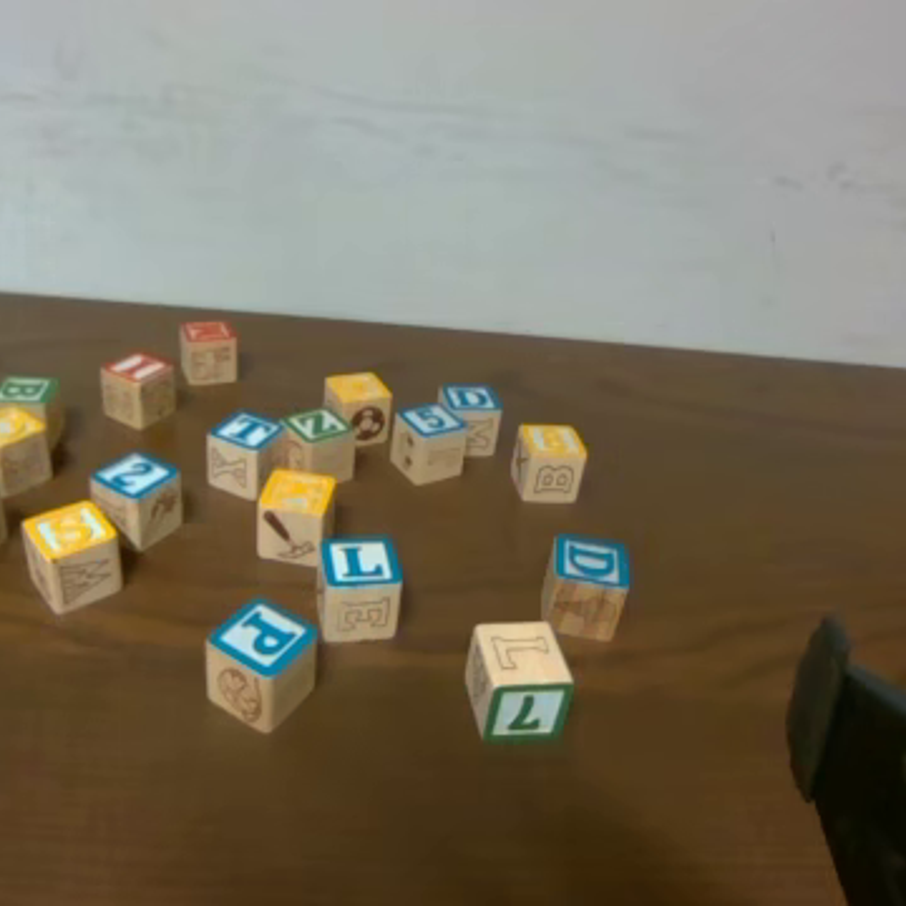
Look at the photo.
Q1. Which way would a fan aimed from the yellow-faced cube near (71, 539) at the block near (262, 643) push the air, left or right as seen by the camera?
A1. right

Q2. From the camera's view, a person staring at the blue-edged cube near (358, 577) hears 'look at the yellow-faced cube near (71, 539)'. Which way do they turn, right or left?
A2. left

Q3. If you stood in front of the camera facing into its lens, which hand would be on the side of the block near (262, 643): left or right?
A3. right

